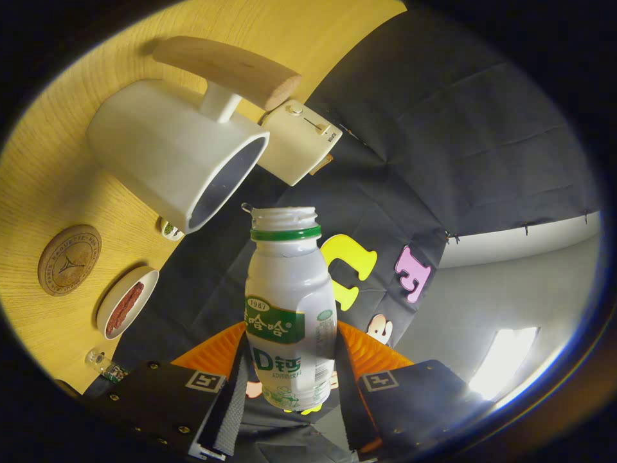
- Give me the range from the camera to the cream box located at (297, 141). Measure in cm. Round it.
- Roughly 65 centimeters
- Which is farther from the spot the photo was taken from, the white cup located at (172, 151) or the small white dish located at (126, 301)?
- The small white dish
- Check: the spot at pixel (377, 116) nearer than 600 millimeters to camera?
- No
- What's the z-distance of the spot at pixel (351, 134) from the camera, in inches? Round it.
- Roughly 49 inches
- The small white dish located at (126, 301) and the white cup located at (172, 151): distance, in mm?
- Roughly 428 millimeters
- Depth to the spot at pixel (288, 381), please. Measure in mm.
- Roughly 97 millimeters
